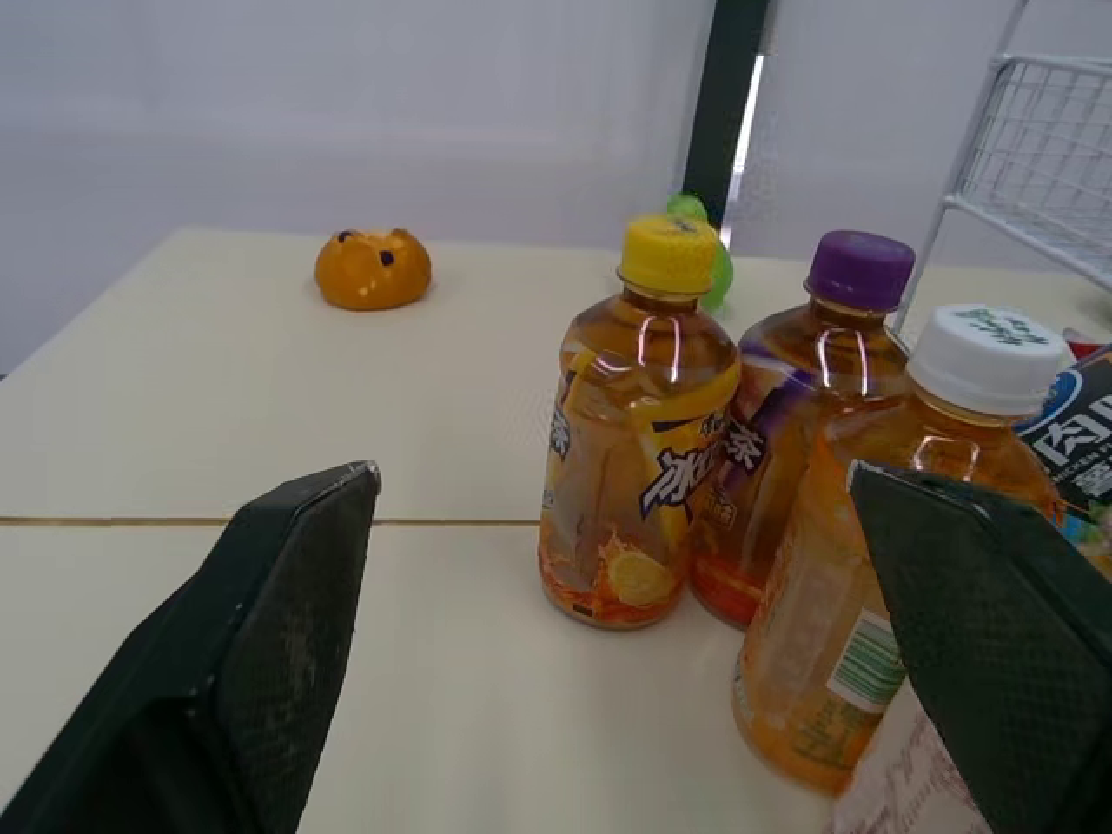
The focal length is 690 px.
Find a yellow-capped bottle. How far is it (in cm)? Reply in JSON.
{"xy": [650, 369], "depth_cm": 21.0}
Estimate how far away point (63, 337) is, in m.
0.432
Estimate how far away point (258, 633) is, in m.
0.062
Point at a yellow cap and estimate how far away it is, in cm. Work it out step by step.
Location: (669, 251)
Endpoints: (624, 247), (713, 261)
Span in pixels = sqrt((713 - 624)**2 + (261 - 247)**2) = 90 px
Physical span ~ 2.7 cm
Distance = focal length * physical span / span in pixels = 690 * 2.7 / 90 = 20.7 cm
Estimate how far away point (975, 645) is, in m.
0.073
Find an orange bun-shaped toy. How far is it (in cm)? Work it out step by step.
Location: (369, 270)
Endpoints: (315, 270), (430, 270)
Span in pixels = 430 - 315 = 115 px
Physical span ~ 8.1 cm
Distance = focal length * physical span / span in pixels = 690 * 8.1 / 115 = 48.6 cm
